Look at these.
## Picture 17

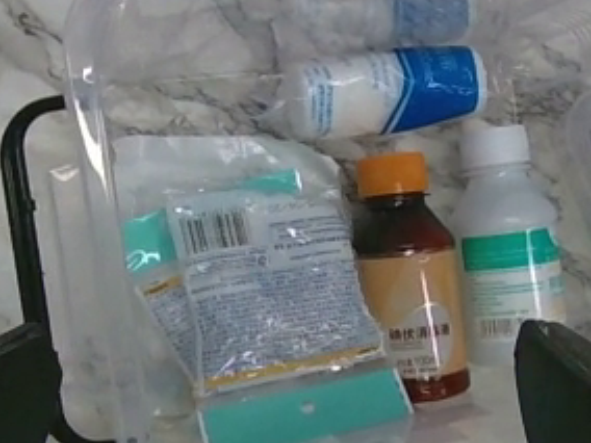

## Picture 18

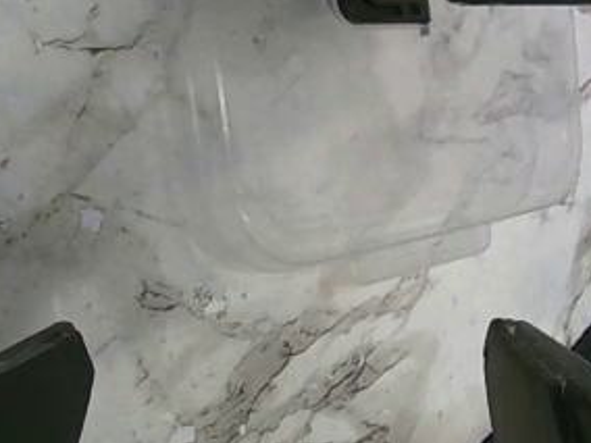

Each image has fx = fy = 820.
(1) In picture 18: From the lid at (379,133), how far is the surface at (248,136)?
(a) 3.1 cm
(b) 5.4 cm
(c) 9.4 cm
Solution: (b)
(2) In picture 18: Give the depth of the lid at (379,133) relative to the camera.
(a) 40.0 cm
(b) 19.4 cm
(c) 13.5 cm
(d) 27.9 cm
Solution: (d)
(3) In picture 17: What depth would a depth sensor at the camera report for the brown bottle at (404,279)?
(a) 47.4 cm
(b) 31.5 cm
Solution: (b)
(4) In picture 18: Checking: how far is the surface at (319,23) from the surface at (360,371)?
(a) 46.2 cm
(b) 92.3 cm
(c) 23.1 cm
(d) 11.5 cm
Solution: (d)
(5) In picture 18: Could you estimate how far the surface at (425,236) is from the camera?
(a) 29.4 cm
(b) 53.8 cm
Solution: (a)
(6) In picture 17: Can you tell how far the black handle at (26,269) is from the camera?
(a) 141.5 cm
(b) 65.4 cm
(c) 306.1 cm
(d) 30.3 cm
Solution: (d)
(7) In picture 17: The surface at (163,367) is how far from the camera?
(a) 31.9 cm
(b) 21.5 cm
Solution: (a)
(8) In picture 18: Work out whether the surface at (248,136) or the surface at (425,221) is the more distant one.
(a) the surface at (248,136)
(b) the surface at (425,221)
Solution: (b)
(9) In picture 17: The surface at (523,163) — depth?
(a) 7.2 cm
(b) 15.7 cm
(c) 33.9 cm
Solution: (c)
